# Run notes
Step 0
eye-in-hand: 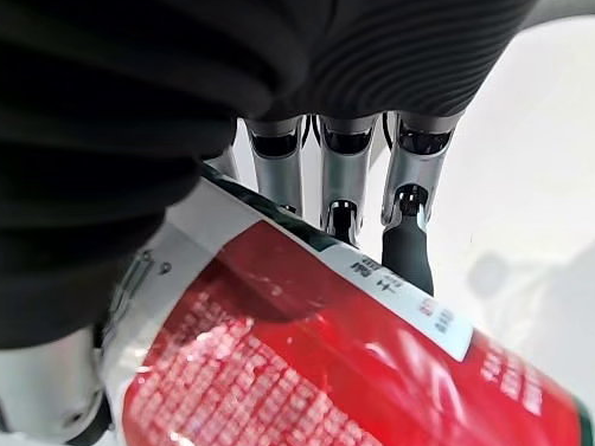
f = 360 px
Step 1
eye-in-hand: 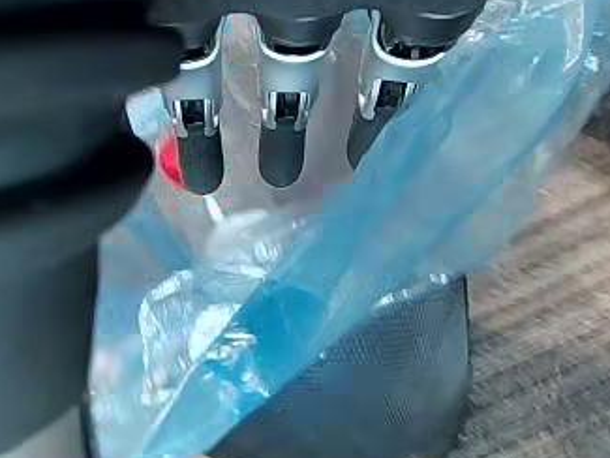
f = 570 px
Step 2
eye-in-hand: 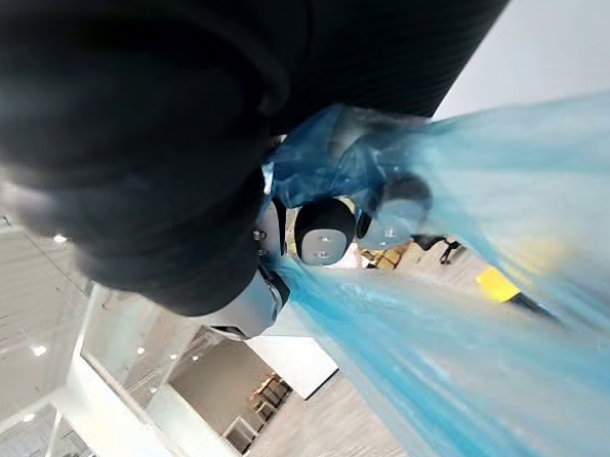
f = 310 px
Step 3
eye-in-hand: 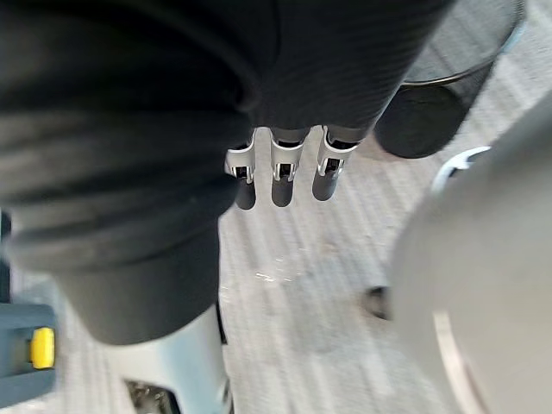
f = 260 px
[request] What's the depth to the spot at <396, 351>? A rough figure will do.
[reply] 502 mm
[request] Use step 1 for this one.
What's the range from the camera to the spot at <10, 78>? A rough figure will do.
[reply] 43 mm
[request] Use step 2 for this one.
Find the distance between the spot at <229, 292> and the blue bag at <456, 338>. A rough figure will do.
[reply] 109 mm
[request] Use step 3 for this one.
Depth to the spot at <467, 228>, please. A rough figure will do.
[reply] 110 mm
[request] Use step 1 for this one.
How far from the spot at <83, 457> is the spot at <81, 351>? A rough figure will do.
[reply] 15 mm
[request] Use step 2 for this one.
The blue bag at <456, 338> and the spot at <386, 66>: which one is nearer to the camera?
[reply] the spot at <386, 66>
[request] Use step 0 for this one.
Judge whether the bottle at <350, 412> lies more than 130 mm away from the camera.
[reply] nope
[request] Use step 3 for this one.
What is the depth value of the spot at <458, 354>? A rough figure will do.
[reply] 111 mm
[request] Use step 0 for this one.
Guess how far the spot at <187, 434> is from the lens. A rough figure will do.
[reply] 69 mm
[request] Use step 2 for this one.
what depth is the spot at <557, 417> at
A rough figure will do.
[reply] 114 mm
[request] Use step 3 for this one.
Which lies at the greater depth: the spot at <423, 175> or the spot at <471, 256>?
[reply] the spot at <423, 175>
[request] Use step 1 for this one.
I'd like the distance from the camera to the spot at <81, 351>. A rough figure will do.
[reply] 65 mm
